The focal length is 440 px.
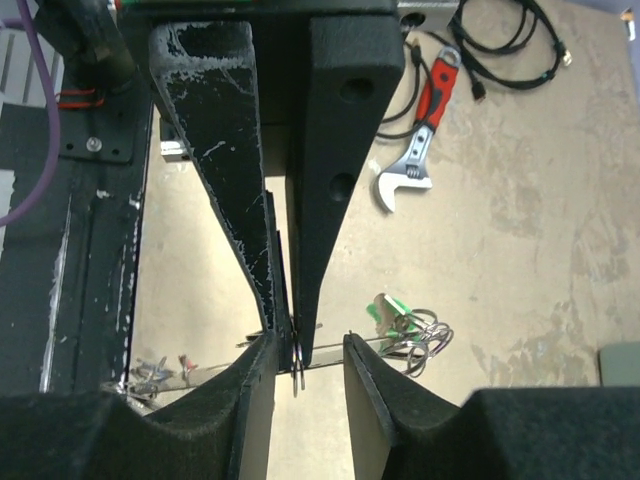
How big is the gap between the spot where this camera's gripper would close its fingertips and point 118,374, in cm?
30.9

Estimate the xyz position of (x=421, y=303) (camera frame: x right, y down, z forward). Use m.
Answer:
(0.114, 0.072, 0.490)

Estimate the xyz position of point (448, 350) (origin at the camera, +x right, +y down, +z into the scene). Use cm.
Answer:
(14.4, 12.4, 48.7)

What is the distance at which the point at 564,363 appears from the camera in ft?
1.739

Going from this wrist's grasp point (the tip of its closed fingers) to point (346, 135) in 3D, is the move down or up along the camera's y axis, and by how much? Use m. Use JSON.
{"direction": "up", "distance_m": 0.054}

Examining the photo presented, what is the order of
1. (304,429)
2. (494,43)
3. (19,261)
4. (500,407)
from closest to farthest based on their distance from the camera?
(500,407)
(19,261)
(304,429)
(494,43)

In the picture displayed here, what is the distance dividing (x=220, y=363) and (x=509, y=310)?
13.55 inches

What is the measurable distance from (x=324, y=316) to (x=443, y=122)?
11.60 inches

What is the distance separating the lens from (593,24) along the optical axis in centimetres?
69.2

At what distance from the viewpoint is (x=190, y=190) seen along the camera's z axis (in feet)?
1.451

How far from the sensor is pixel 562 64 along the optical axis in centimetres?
64.7

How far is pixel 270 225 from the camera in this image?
13.3cm

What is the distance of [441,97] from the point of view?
1.777 ft

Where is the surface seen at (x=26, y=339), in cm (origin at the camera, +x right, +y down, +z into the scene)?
(-25.1, 8.5, 36.4)

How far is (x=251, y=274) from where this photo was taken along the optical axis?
0.138 meters

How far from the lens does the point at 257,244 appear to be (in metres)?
0.133

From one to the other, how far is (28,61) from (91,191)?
0.473 ft

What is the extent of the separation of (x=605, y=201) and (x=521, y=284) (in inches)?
8.06

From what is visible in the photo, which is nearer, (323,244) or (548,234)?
(323,244)

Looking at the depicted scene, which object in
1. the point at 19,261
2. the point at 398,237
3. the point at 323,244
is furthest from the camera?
the point at 398,237

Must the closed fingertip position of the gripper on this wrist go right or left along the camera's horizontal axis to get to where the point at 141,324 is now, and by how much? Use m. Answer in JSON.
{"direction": "left", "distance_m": 0.163}

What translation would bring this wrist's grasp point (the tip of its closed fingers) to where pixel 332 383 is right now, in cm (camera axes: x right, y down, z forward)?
(1.6, 11.8, 29.3)

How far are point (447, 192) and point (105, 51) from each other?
39.0 cm

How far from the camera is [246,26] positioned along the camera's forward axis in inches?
3.60

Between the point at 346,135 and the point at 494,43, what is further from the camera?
the point at 494,43

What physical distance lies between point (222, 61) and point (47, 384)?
1.247ft
